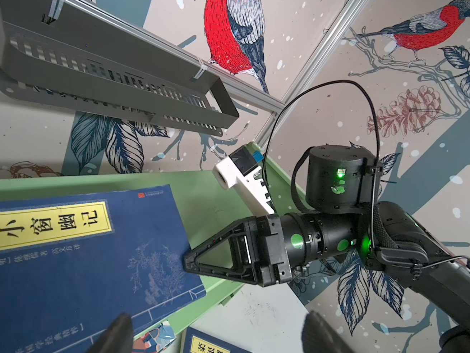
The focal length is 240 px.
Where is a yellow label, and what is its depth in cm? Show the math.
Position in the image: (15, 229)
Edge pixels: (44, 207), (47, 241)
Span in the image = √((47 - 44)² + (241 - 207)²) = 34 px
Physical span ≈ 3.1 cm
Distance = focal length × physical span / span in the image = 240 × 3.1 / 34 = 21.9 cm
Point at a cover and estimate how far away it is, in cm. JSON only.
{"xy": [63, 262], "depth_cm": 20.7}
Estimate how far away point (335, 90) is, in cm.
78.1
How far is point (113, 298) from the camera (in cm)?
21.2
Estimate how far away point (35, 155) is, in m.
0.495
